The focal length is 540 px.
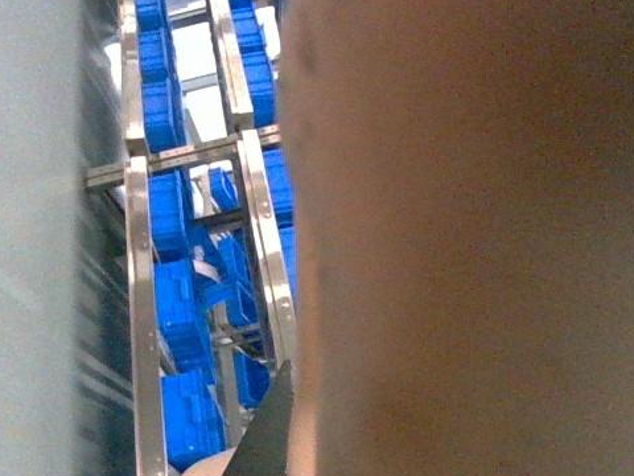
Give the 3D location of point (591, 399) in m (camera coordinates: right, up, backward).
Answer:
(0.024, -0.014, -0.048)

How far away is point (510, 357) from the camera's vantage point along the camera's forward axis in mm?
47

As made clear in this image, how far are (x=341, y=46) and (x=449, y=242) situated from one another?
20 mm

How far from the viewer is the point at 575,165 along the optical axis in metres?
0.04

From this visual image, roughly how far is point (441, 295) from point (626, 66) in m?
0.02

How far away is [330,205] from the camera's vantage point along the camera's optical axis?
54 millimetres

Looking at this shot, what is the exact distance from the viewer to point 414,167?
46mm

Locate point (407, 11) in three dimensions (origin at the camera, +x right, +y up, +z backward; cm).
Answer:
(0.7, 1.9, -4.5)

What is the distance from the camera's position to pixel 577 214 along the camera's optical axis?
1.71 inches

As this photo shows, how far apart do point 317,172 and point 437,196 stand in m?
0.01

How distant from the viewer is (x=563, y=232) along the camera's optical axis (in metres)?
0.04

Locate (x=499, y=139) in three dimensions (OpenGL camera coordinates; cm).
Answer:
(1.5, 0.8, -4.3)

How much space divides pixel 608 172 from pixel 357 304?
2.4 centimetres

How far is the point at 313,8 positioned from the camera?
5.2 cm

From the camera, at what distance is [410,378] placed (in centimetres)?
5.1

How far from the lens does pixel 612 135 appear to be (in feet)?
0.14

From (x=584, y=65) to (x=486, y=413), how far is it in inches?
1.21
